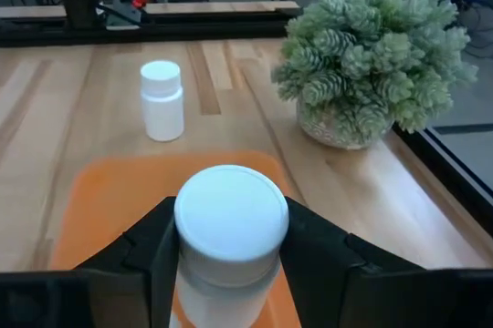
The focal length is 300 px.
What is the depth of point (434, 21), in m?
0.214
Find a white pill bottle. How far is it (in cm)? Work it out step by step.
Position in the image: (231, 223)
Opposite edges: (180, 246), (279, 246)
Apparent size = 279 - 180 = 99 px
Actual size: about 3.0 cm
Distance from the camera = focal length * actual size / apparent size = 300 * 3.0 / 99 = 9.1 cm
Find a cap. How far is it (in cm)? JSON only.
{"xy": [225, 272], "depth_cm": 9.0}
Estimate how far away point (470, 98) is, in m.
2.078
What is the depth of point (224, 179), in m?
0.104
